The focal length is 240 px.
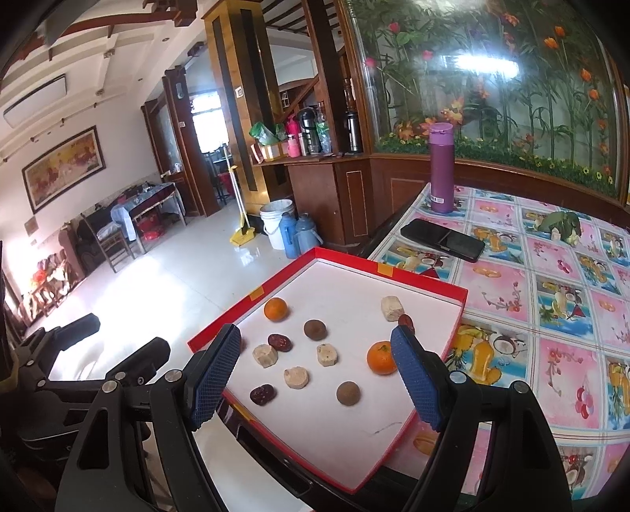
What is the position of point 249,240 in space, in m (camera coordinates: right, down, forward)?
(-0.654, -0.228, 2.425)

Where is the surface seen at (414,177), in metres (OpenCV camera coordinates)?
(0.621, -0.527, 1.329)

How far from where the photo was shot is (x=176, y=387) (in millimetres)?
69

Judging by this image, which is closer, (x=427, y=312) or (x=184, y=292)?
(x=427, y=312)

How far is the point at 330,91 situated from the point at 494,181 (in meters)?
1.19

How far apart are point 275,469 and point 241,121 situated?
2.31 m

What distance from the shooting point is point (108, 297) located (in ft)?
6.66

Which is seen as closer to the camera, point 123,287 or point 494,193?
point 494,193

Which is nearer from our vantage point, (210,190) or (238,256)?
(238,256)

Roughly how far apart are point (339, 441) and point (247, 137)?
2.25 meters

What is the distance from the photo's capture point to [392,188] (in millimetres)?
1477

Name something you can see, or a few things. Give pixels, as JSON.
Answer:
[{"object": "bench", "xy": [551, 315]}]

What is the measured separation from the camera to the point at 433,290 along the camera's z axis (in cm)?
29.6

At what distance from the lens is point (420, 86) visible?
1045mm

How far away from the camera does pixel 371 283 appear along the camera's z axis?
0.35 m

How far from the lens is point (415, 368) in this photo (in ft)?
0.28

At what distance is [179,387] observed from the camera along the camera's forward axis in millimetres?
70

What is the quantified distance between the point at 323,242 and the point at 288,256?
1.031 ft
